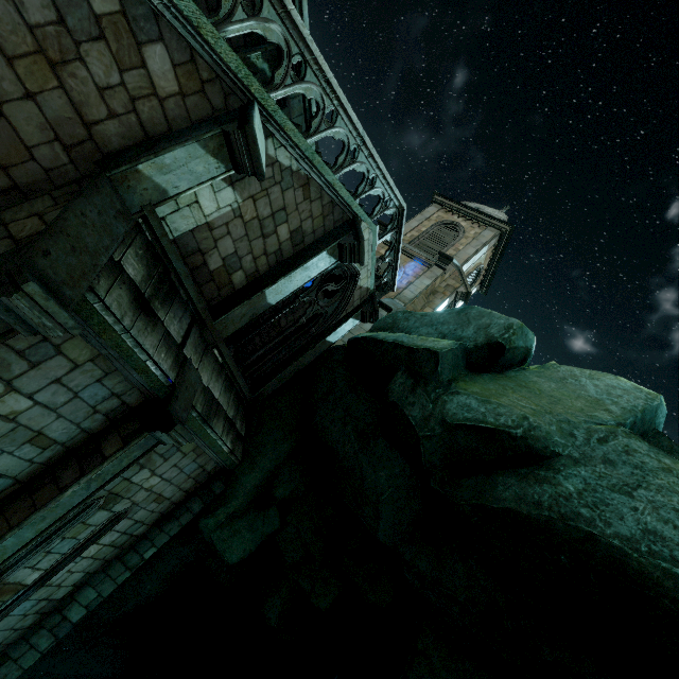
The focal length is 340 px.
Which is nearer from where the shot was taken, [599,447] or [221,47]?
[221,47]

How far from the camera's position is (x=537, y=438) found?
5375mm

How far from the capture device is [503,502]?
529 centimetres

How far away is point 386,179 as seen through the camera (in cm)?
864

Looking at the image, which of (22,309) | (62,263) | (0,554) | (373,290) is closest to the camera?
(22,309)

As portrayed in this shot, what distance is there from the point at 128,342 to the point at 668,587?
23.5 ft

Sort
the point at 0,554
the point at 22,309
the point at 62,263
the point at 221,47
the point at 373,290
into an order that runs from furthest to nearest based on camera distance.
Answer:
1. the point at 373,290
2. the point at 0,554
3. the point at 221,47
4. the point at 62,263
5. the point at 22,309

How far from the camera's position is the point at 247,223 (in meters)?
6.58

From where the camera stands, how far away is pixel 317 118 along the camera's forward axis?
6.30m

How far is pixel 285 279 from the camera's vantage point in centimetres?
763

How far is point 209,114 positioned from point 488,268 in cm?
2164

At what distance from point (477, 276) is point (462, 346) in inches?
683

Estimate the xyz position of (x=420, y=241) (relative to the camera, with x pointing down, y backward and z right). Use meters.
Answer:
(-5.97, -20.64, 4.93)

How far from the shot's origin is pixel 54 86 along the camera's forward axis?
3.74 metres

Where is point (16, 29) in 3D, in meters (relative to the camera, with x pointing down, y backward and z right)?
(-3.06, -3.35, -3.18)

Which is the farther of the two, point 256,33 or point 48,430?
point 256,33

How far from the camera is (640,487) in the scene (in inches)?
176

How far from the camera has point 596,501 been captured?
14.9 ft

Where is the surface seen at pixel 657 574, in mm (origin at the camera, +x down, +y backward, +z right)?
(2635, -3807, 3563)

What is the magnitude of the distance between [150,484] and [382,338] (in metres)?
6.07

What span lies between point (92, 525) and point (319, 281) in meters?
7.28

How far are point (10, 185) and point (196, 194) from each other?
89.5 inches

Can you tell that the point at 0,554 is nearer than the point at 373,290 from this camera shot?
Yes
